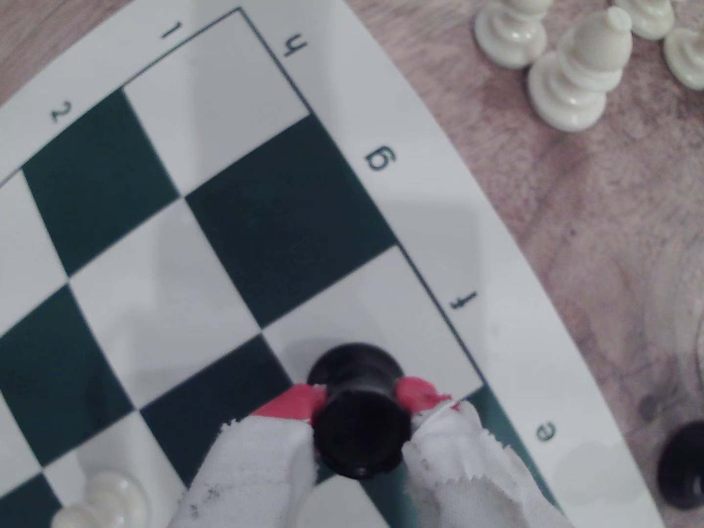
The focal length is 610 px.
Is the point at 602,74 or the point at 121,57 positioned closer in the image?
the point at 602,74

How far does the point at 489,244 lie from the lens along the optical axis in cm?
13.7

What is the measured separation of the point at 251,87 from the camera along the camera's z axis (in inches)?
5.62

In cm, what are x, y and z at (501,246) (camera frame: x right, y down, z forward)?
(3.5, -0.4, 13.6)

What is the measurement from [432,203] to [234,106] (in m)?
0.05

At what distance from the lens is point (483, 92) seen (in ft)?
0.46

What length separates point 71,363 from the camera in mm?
137

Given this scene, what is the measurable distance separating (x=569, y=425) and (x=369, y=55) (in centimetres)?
10.3

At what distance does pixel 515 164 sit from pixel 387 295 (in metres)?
0.04

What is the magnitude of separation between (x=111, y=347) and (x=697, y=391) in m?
0.15

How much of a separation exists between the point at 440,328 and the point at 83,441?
94 millimetres

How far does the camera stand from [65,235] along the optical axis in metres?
0.14

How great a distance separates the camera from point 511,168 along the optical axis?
0.14 metres

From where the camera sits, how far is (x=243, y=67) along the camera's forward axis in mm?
143

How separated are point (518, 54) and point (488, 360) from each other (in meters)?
0.07

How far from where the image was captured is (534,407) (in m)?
0.13

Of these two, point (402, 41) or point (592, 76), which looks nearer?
point (592, 76)

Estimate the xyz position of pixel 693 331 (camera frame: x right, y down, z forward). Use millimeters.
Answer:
(89, 17, 132)

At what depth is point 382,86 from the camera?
141 millimetres

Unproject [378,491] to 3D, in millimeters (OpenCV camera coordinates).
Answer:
(6, 53, 131)

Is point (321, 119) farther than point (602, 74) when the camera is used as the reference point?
Yes
